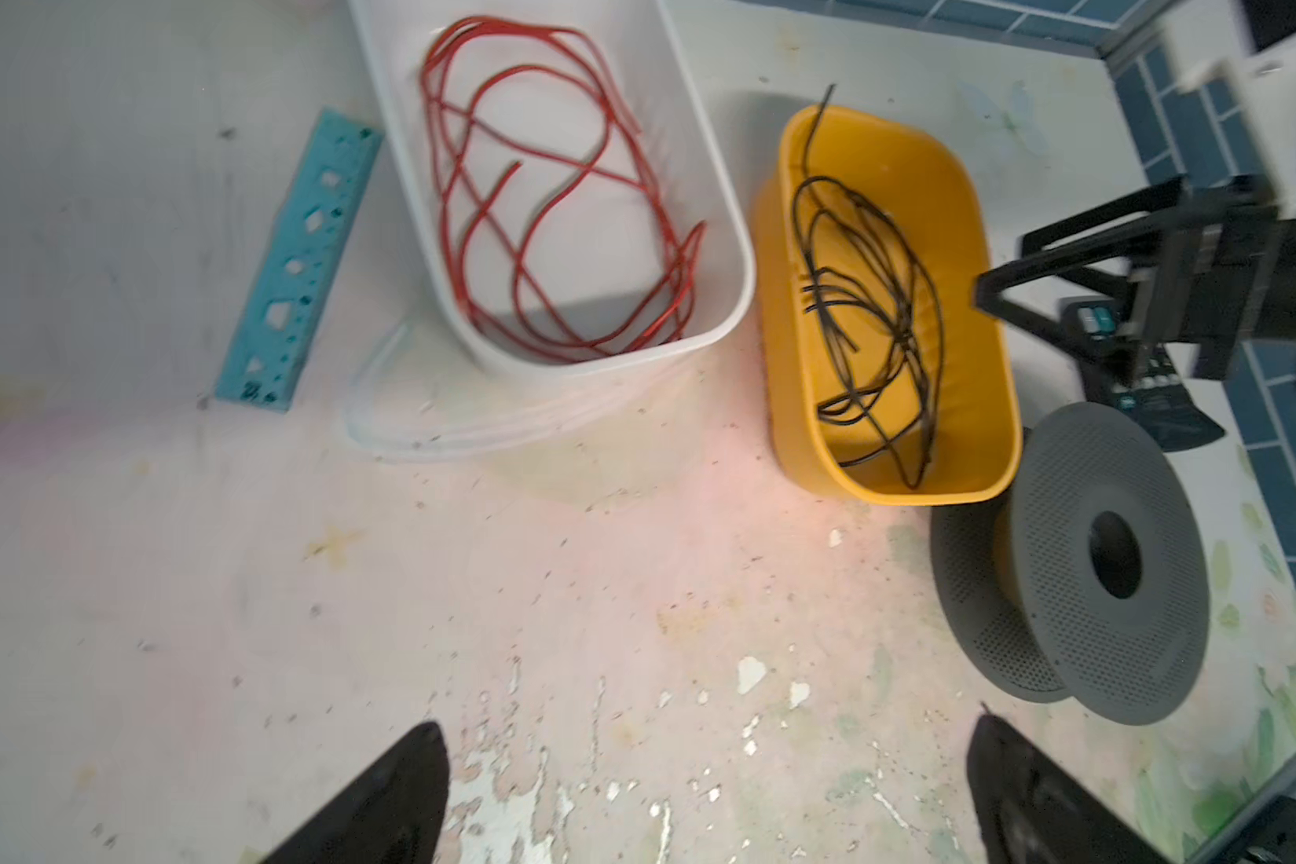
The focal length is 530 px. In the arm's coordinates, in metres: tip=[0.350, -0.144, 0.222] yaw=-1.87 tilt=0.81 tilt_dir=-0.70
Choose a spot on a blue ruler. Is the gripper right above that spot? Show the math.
Blue ruler: pixel (313, 224)
Going straight down, the gripper lands at: (547, 643)
Error right in the image ~ -0.136 m
Error up in the image ~ 0.202 m
Image right, in the arm's axes = (cos(yaw), sin(yaw)) = (cos(-1.87), sin(-1.87)) = (-0.295, -0.956)
Image up, in the arm's axes = (-sin(yaw), cos(yaw)) = (0.956, -0.295)
Move = error right * image right + error up * image up = -0.136 * (-0.295, -0.956) + 0.202 * (0.956, -0.295) = (0.233, 0.070) m
New position = tip + move = (0.350, -0.144) + (0.233, 0.070) = (0.583, -0.074) m
Distance to move = sqrt(0.233**2 + 0.070**2) = 0.243 m
Lined up (within 0.02 m)? 0.243 >= 0.02, so no
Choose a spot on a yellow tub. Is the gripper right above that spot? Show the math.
Yellow tub: pixel (878, 155)
Going straight down, the gripper lands at: (547, 643)
Error right in the image ~ 0.207 m
Error up in the image ~ 0.311 m
Image right, in the arm's axes = (cos(yaw), sin(yaw)) = (cos(-1.87), sin(-1.87)) = (-0.295, -0.956)
Image up, in the arm's axes = (-sin(yaw), cos(yaw)) = (0.956, -0.295)
Move = error right * image right + error up * image up = 0.207 * (-0.295, -0.956) + 0.311 * (0.956, -0.295) = (0.236, -0.290) m
New position = tip + move = (0.350, -0.144) + (0.236, -0.290) = (0.586, -0.434) m
Distance to move = sqrt(0.236**2 + (-0.290)**2) = 0.374 m
Lined up (within 0.02 m)? 0.374 >= 0.02, so no
